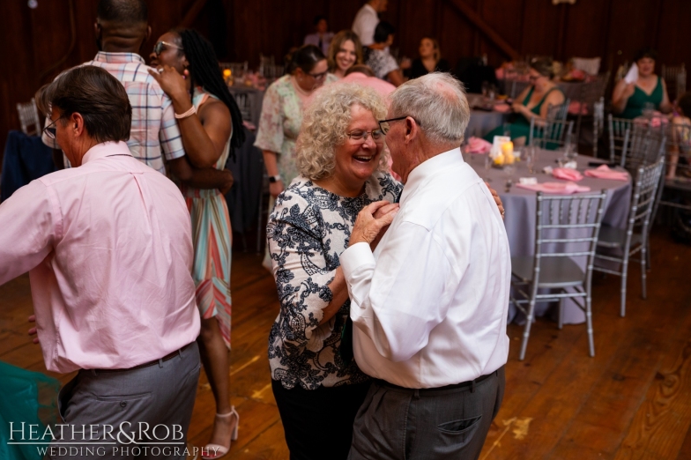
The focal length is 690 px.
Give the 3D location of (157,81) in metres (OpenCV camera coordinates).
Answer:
(-0.66, -0.52, 2.43)

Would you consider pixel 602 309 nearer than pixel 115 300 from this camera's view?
No

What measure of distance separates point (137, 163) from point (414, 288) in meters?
0.85

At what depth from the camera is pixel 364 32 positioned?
9881 mm

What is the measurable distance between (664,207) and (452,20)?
6.95m

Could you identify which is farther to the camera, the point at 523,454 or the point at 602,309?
the point at 602,309

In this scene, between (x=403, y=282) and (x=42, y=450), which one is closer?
(x=403, y=282)

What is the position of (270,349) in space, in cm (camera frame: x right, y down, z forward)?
(-21, 33, 193)

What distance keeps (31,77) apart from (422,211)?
27.4ft

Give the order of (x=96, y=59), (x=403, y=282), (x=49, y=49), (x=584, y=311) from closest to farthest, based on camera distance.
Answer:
(x=403, y=282) < (x=96, y=59) < (x=584, y=311) < (x=49, y=49)

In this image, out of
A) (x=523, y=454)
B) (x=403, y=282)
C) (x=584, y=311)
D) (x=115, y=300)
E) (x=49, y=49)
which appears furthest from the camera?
(x=49, y=49)

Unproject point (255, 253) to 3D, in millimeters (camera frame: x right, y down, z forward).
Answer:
(-728, 188, 5576)

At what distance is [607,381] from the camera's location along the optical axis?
3.72 m

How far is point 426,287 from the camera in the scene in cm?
144

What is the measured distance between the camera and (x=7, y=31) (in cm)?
828

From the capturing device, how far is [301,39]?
1280cm

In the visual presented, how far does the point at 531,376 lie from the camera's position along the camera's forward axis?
375cm

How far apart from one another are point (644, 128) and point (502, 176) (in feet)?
7.82

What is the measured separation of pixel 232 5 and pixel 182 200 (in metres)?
10.1

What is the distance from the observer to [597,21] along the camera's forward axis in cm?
1140

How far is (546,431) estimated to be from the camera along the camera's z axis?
3.22m

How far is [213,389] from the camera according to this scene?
2.81m

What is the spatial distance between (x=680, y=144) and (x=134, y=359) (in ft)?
17.9
